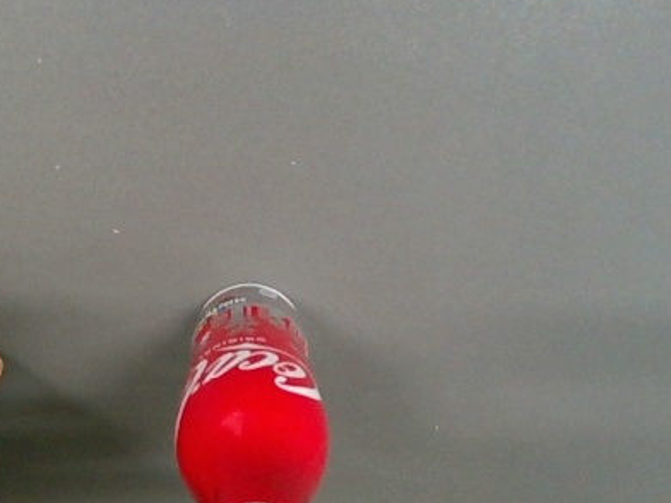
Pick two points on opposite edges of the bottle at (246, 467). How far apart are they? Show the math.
Physical size ≈ 4.5 cm
Endpoints: (180, 467), (324, 467)
Size in pixels = 324 − 180 = 144 px
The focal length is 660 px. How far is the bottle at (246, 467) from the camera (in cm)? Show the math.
Depth = focal length × physical size / size in pixels = 660 × 4.5 / 144 = 20.6 cm
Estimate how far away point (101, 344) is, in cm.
32.5
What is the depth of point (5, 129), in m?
0.292
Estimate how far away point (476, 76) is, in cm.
28.9
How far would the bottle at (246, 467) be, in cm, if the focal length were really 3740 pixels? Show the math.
Depth = focal length × physical size / size in pixels = 3740 × 4.5 / 144 = 116.9 cm
